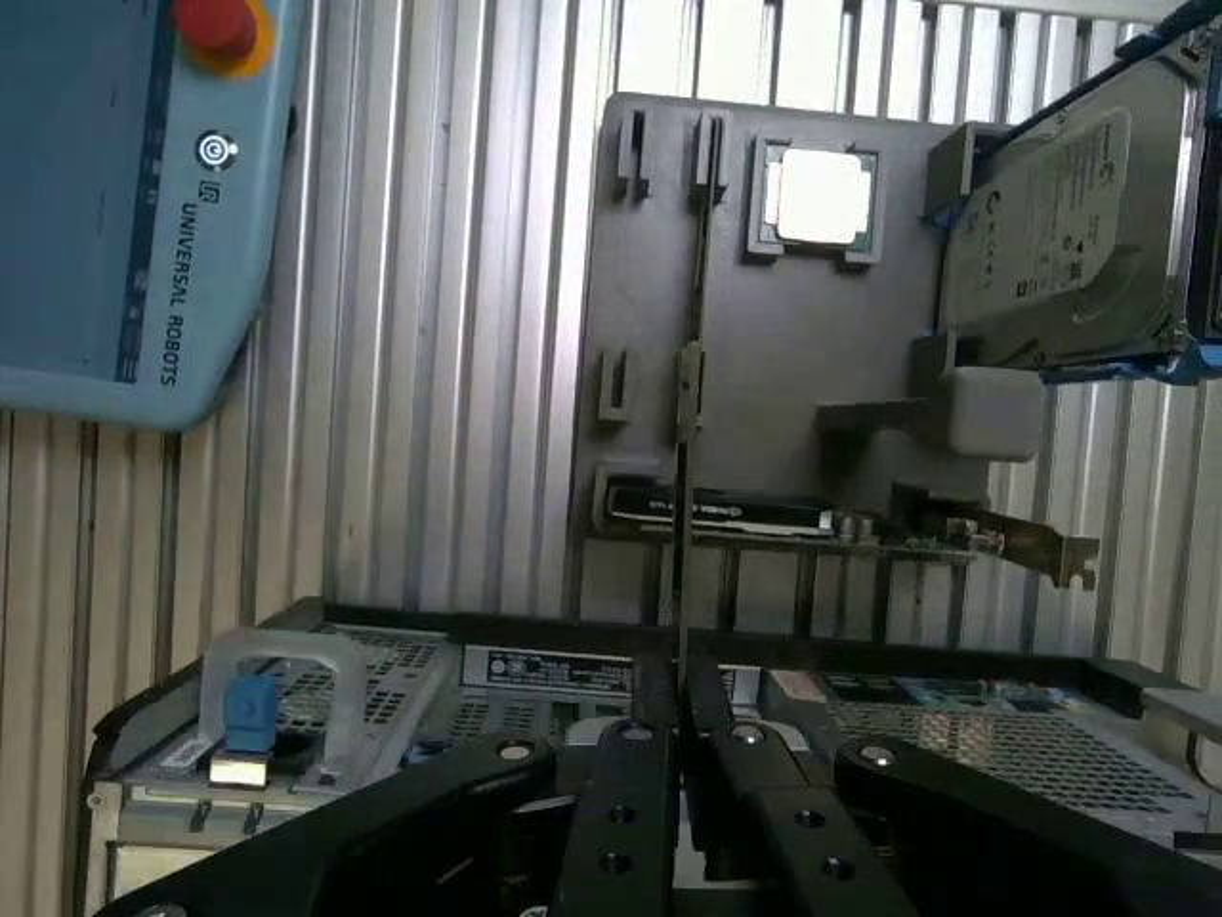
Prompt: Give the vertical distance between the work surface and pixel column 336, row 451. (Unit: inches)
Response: 0.0 inches

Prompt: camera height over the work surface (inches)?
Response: 14.7 inches

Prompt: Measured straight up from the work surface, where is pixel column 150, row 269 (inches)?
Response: 1.5 inches

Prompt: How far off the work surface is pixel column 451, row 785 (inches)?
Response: 11.0 inches

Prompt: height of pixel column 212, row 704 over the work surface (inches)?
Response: 5.7 inches

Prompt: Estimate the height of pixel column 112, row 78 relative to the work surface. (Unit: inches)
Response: 1.4 inches

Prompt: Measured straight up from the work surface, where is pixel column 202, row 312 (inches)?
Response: 1.5 inches

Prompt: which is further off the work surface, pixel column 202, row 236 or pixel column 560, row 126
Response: pixel column 202, row 236

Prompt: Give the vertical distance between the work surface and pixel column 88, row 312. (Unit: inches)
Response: 1.4 inches

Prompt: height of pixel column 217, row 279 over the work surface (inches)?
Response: 1.5 inches

